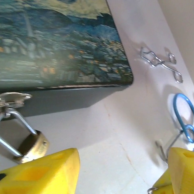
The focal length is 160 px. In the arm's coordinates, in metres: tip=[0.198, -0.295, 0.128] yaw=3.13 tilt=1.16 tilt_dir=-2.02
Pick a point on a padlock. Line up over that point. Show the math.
Padlock: pixel (31, 144)
Where the gripper would land: (47, 170)
Gap right in the image ≈ -0.028 m
Gap up in the image ≈ 0.018 m
Image right, in the arm's axes = (cos(yaw), sin(yaw)) = (cos(3.13), sin(3.13)) = (-1.000, 0.012)
Image up, in the arm's axes = (-sin(yaw), cos(yaw)) = (-0.012, -1.000)
Move = gap right * image right + gap up * image up = -0.028 * (-1.000, 0.012) + 0.018 * (-0.012, -1.000) = (0.028, -0.018) m
Target = tip + move = (0.198, -0.295) + (0.028, -0.018) = (0.226, -0.313) m
Distance to move = sqrt(0.028^2 + (-0.018)^2) = 0.033 m
Already lined up (within 0.02 m)? 0.033 >= 0.02, so no
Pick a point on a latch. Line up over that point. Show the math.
Latch: pixel (9, 98)
Where the gripper would land: (47, 170)
Gap right in the image ≈ -0.060 m
Gap up in the image ≈ 0.032 m
Image right, in the arm's axes = (cos(yaw), sin(yaw)) = (cos(3.13), sin(3.13)) = (-1.000, 0.012)
Image up, in the arm's axes = (-sin(yaw), cos(yaw)) = (-0.012, -1.000)
Move = gap right * image right + gap up * image up = -0.060 * (-1.000, 0.012) + 0.032 * (-0.012, -1.000) = (0.060, -0.033) m
Target = tip + move = (0.198, -0.295) + (0.060, -0.033) = (0.258, -0.328) m
Distance to move = sqrt(0.060^2 + (-0.033)^2) = 0.068 m
Already lined up (within 0.02 m)? 0.068 >= 0.02, so no
